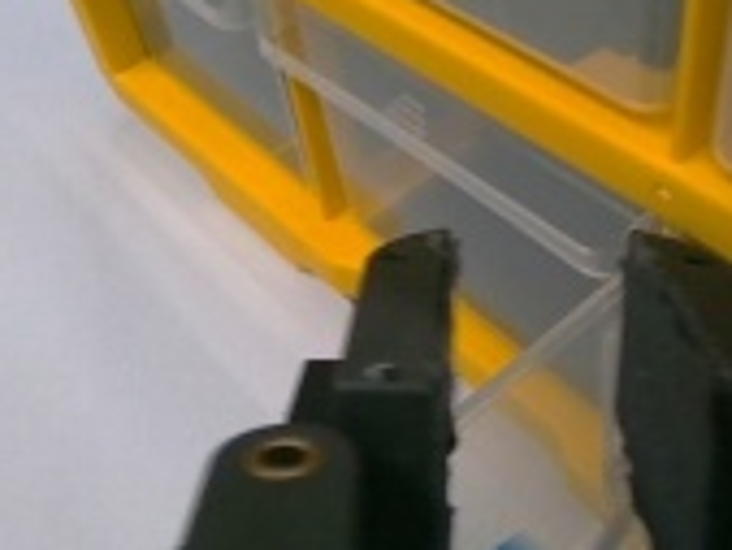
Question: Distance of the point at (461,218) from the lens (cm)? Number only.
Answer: 22.9

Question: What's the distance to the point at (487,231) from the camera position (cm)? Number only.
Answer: 22.2

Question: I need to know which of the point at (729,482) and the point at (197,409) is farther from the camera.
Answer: point at (197,409)

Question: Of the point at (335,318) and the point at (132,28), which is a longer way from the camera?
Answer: point at (132,28)

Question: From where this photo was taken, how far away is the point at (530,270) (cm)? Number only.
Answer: 21.6

